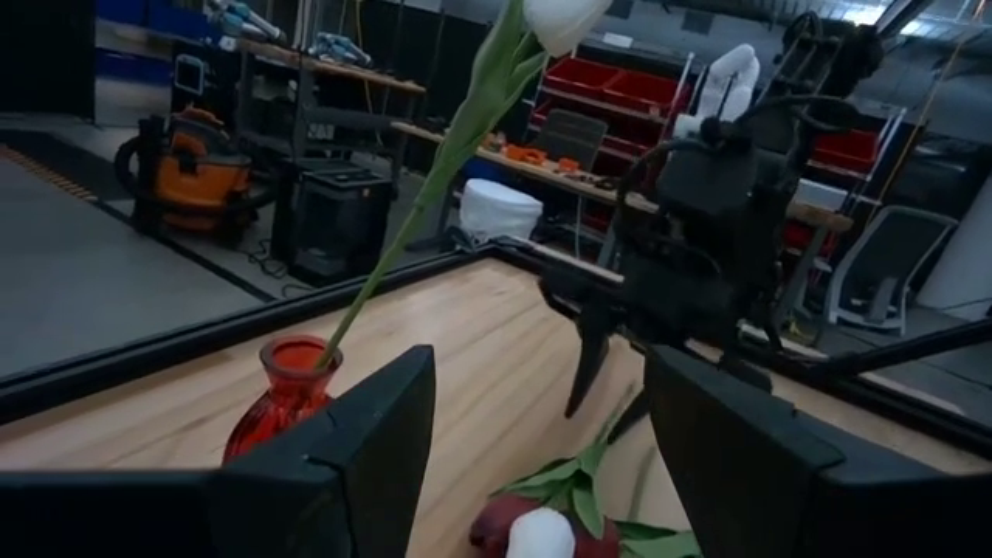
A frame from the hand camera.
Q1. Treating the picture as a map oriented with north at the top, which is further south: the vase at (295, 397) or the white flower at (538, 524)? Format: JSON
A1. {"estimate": "the white flower"}

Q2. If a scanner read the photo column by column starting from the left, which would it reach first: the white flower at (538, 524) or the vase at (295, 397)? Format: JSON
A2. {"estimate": "the vase"}

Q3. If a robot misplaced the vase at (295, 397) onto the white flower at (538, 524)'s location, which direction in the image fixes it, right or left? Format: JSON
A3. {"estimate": "left"}

